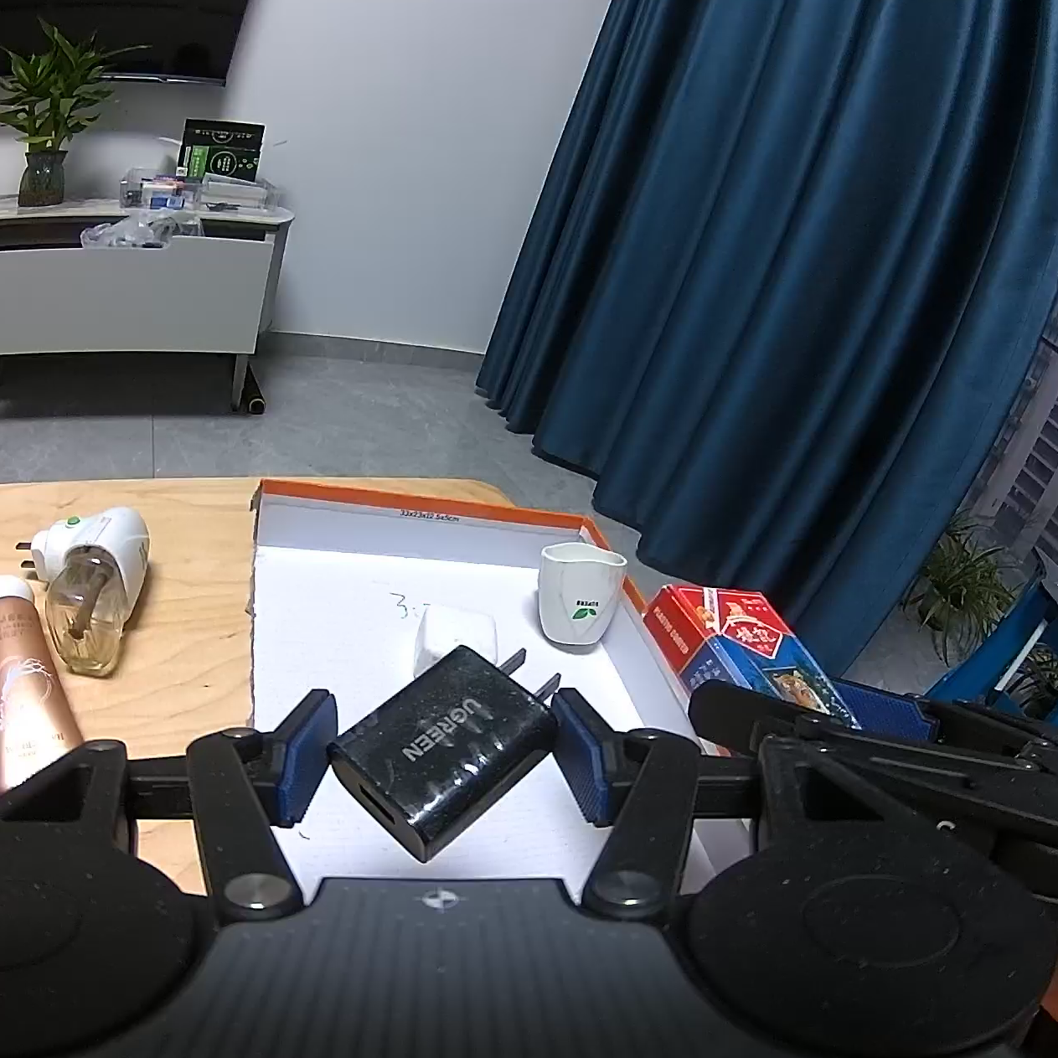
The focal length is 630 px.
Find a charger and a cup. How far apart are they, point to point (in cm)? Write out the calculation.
Charger: pixel (447, 752), depth ≈ 13.2 cm
Cup: pixel (579, 595), depth ≈ 35.8 cm
Gap in the image plane ≈ 8.0 cm
Depth gap = 35.8 - 13.2 = 22.6 cm
Distance = sqrt(gap in the image plane^2 + depth gap^2) = sqrt(8.0^2 + 22.6^2) = 24.0 cm
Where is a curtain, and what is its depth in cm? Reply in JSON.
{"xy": [824, 283], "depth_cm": 87.9}
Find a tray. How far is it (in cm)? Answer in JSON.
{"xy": [414, 518], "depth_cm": 39.4}
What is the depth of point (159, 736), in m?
0.257
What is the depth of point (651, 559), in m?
1.263
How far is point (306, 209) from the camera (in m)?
1.374
